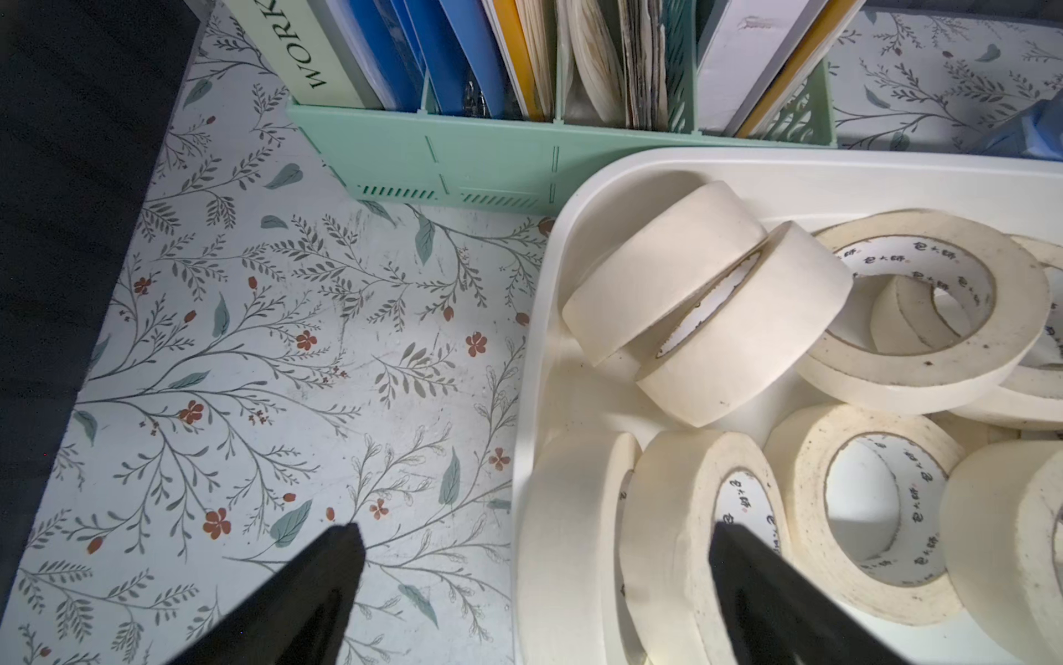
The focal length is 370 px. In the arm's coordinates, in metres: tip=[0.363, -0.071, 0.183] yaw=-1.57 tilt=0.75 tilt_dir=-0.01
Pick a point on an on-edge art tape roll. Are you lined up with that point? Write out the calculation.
On-edge art tape roll: at (699, 236)
Going straight down, the gripper lands at: (529, 502)
Gap right in the picture ≈ 0.077 m
Gap up in the picture ≈ 0.107 m
Picture right, in the arm's axes = (cos(yaw), sin(yaw)) = (cos(-1.57), sin(-1.57)) = (0.001, -1.000)
Picture up, in the arm's axes = (-sin(yaw), cos(yaw)) = (1.000, 0.001)
Move = gap right × picture right + gap up × picture up = 0.077 × (0.001, -1.000) + 0.107 × (1.000, 0.001) = (0.107, -0.077) m
Goal = tip + move = (0.363, -0.071) + (0.107, -0.077) = (0.470, -0.148) m
Length of the move = √(0.107² + (-0.077)²) = 0.132 m
Lined up (within 0.02 m)? 0.132 ≥ 0.02, so no
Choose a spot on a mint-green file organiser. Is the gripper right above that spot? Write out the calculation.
Mint-green file organiser: at (426, 158)
Going straight down, the gripper lands at: (529, 502)
Gap right in the picture ≈ -0.068 m
Gap up in the picture ≈ 0.194 m
Picture right, in the arm's axes = (cos(yaw), sin(yaw)) = (cos(-1.57), sin(-1.57)) = (0.001, -1.000)
Picture up, in the arm's axes = (-sin(yaw), cos(yaw)) = (1.000, 0.001)
Move = gap right × picture right + gap up × picture up = -0.068 × (0.001, -1.000) + 0.194 × (1.000, 0.001) = (0.194, 0.068) m
Goal = tip + move = (0.363, -0.071) + (0.194, 0.068) = (0.557, -0.003) m
Length of the move = √(0.194² + 0.068²) = 0.206 m
Lined up (within 0.02 m)? 0.206 ≥ 0.02, so no
